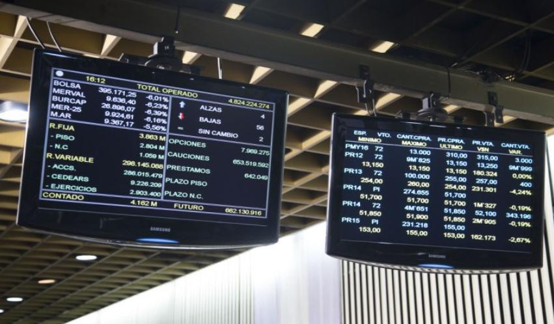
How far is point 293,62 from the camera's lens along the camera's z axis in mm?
3021

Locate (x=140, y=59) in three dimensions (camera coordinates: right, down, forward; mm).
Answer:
(-516, -387, 2660)

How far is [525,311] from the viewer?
4797 millimetres

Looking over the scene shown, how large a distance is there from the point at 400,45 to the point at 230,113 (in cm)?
141

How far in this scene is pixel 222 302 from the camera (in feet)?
28.1

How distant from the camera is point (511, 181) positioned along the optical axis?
9.57ft

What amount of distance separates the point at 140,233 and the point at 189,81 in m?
0.59

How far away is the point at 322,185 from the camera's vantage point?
5.97 metres

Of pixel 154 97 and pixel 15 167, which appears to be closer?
pixel 154 97

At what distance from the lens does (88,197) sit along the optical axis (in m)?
2.40

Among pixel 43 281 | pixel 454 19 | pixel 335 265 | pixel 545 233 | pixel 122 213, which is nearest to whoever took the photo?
pixel 122 213

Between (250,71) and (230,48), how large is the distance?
4.31ft

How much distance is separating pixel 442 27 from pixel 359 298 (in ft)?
11.0

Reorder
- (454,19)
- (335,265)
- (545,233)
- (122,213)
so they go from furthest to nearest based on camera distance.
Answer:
(335,265) → (545,233) → (454,19) → (122,213)

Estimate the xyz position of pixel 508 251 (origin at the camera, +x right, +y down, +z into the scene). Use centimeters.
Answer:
(93, 36, 284)

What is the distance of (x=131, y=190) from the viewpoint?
2455 mm

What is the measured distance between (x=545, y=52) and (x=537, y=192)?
115 cm

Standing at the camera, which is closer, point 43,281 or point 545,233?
point 545,233

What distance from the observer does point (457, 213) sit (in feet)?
9.32

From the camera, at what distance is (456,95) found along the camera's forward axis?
3359mm

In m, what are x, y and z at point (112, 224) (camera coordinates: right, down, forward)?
(-0.56, 0.21, 2.40)

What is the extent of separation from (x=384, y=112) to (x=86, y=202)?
8.42ft
